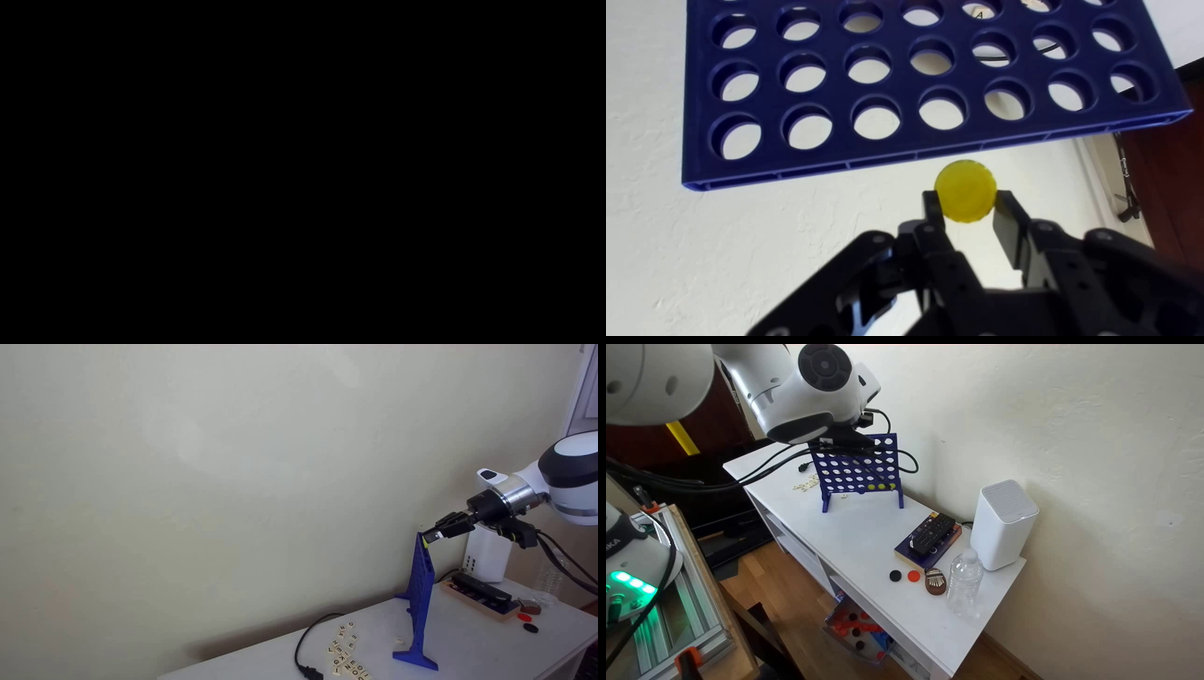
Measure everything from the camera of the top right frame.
### Is the upright plastic grid board near column 906, row 88 or the surface at column 1182, row 153 the nearer one?
The upright plastic grid board near column 906, row 88 is closest.

### I want to know how far the round plastic chip near column 965, row 190 is from the camera.
It's roughly 6.4 inches from the lens.

### I need to know: is the surface at column 1097, row 109 over 10 inches from the camera? Answer yes or no.
no

